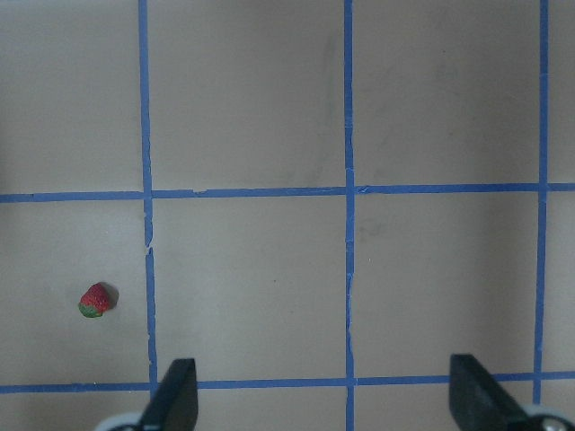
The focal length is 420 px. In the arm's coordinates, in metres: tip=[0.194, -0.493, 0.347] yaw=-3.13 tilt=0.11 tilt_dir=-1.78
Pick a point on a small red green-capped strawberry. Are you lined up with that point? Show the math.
Small red green-capped strawberry: at (94, 301)
Where the gripper would land: (295, 265)
Error right in the picture ~ -0.234 m
Error up in the picture ~ -0.033 m
Picture right, in the arm's axes = (cos(yaw), sin(yaw)) = (cos(-3.13), sin(-3.13)) = (-1.000, -0.012)
Picture up, in the arm's axes = (-sin(yaw), cos(yaw)) = (0.012, -1.000)
Move = error right * picture right + error up * picture up = -0.234 * (-1.000, -0.012) + (-0.033) * (0.012, -1.000) = (0.234, 0.036) m
Goal = tip + move = (0.194, -0.493) + (0.234, 0.036) = (0.428, -0.457) m
Distance to move = sqrt(0.234**2 + 0.036**2) = 0.237 m
Lined up (within 0.02 m)? 0.237 >= 0.02, so no
